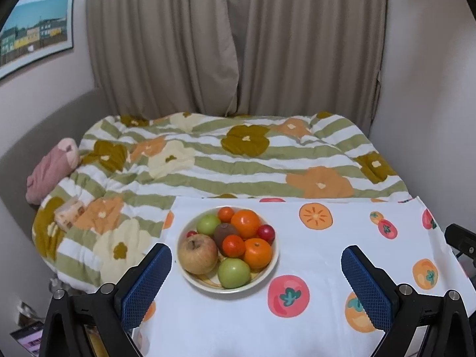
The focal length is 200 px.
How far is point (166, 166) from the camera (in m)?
0.89
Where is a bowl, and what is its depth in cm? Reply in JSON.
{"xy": [208, 282], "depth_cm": 32.7}
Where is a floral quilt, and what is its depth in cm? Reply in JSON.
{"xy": [137, 164], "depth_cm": 88.9}
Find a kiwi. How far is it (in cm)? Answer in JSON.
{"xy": [224, 229], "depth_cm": 35.4}
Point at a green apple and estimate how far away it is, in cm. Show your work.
Location: (234, 272)
Edge pixels: (217, 273), (250, 273)
Size in pixels = 250 - 217 = 33 px
True size ≈ 5.3 cm
Depth = focal length × true size / size in pixels = 200 × 5.3 / 33 = 32.1 cm
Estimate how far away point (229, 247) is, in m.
0.32
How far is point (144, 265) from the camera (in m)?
0.08
